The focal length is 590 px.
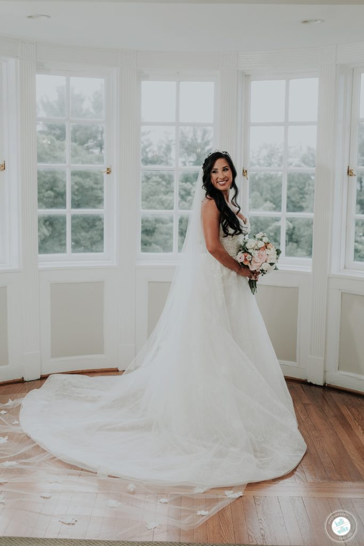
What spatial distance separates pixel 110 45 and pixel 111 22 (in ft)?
2.23

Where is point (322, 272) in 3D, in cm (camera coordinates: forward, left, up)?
(481, -114, 0)

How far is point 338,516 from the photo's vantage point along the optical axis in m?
2.87

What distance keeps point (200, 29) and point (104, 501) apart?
3142mm

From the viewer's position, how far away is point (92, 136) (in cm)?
505

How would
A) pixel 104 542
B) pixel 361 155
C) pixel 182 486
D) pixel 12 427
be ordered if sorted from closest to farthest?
pixel 104 542 < pixel 182 486 < pixel 12 427 < pixel 361 155

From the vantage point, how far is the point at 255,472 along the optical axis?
3227mm

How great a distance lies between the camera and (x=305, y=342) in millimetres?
4965

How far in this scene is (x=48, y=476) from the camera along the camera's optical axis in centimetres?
320

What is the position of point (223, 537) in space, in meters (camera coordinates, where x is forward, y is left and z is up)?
(2.69, -0.19, -1.19)

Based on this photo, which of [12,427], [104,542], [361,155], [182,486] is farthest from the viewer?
[361,155]

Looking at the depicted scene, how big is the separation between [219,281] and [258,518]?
1502mm

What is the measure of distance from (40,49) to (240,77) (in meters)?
1.63

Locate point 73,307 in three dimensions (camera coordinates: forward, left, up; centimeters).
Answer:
(502, 91, -29)

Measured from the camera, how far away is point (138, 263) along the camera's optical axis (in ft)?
17.0

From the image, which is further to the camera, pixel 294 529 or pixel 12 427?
pixel 12 427

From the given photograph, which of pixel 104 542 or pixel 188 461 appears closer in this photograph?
pixel 104 542

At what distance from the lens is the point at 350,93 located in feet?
15.5

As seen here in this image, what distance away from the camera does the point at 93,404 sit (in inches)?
158

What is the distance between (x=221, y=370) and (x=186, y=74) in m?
2.68

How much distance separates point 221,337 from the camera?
3744 millimetres

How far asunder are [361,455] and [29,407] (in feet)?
7.24

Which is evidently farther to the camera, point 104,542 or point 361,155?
point 361,155
